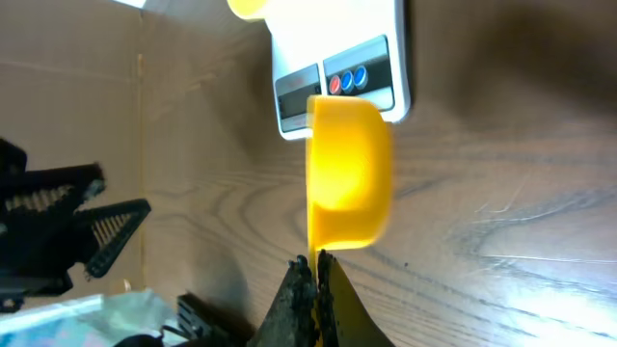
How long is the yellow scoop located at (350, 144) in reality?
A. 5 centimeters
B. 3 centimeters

A

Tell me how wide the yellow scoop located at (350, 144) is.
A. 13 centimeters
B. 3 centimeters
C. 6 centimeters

B

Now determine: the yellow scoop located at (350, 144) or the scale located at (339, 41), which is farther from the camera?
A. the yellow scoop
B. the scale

B

